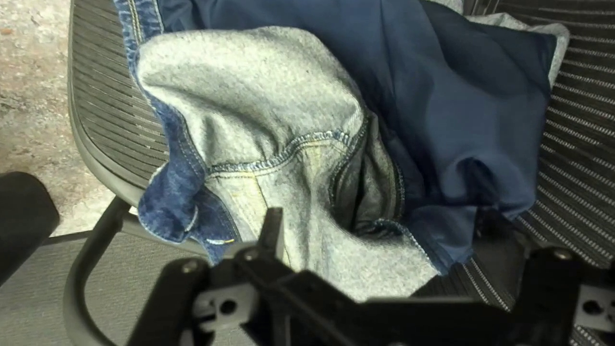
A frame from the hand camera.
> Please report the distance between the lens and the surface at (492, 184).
Roughly 21.2cm
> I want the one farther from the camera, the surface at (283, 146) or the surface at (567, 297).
The surface at (283, 146)
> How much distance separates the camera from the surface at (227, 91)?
Roughly 26.9cm
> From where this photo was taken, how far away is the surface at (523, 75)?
Roughly 20.3cm
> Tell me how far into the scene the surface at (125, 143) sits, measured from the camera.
Roughly 43.5cm
